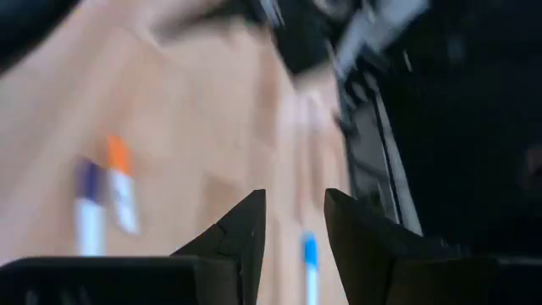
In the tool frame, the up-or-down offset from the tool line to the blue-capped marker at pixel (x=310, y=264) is 0.175 meters down.
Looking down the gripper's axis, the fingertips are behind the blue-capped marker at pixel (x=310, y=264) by 0.161 meters.
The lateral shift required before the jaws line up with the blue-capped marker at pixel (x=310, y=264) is 0.033 meters right.
